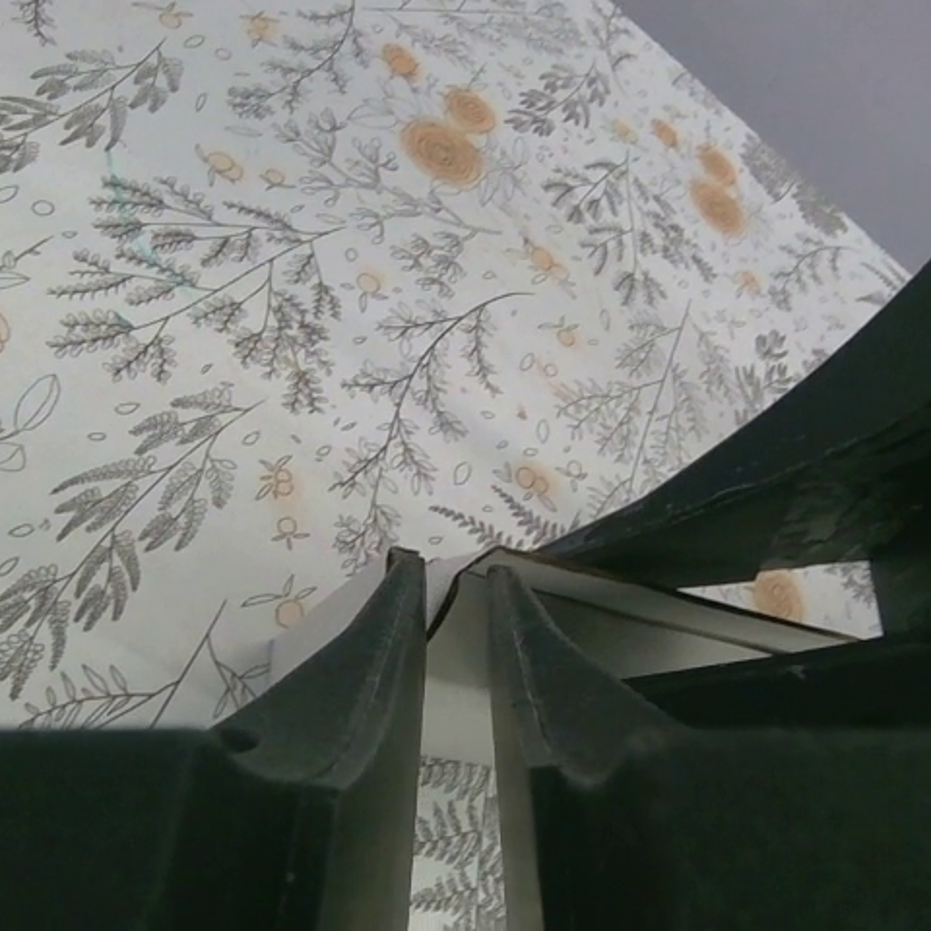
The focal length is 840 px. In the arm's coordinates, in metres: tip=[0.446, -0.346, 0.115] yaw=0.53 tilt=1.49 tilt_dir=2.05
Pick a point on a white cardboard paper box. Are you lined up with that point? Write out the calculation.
White cardboard paper box: at (642, 629)
Going straight down, the gripper lands at: (449, 589)
Gap right in the picture ≈ 0.043 m
Gap up in the picture ≈ 0.000 m
Picture right, in the arm's axes = (cos(yaw), sin(yaw)) = (cos(0.53), sin(0.53)) = (0.863, 0.506)
Picture up, in the arm's axes = (-sin(yaw), cos(yaw)) = (-0.506, 0.863)
Move = gap right * picture right + gap up * picture up = 0.043 * (0.863, 0.506) + 0.000 * (-0.506, 0.863) = (0.037, 0.022) m
Target = tip + move = (0.446, -0.346) + (0.037, 0.022) = (0.483, -0.324) m
Distance to move = sqrt(0.037^2 + 0.022^2) = 0.043 m
Lined up (within 0.02 m)? 0.043 >= 0.02, so no
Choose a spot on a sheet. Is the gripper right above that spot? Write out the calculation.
Sheet: at (181, 299)
Going straight down, the gripper lands at: (449, 589)
Gap right in the picture ≈ -0.055 m
Gap up in the picture ≈ 0.132 m
Picture right, in the arm's axes = (cos(yaw), sin(yaw)) = (cos(0.53), sin(0.53)) = (0.863, 0.506)
Picture up, in the arm's axes = (-sin(yaw), cos(yaw)) = (-0.506, 0.863)
Move = gap right * picture right + gap up * picture up = -0.055 * (0.863, 0.506) + 0.132 * (-0.506, 0.863) = (-0.114, 0.086) m
Target = tip + move = (0.446, -0.346) + (-0.114, 0.086) = (0.332, -0.260) m
Distance to move = sqrt((-0.114)^2 + 0.086^2) = 0.143 m
Lined up (within 0.02 m)? 0.143 >= 0.02, so no
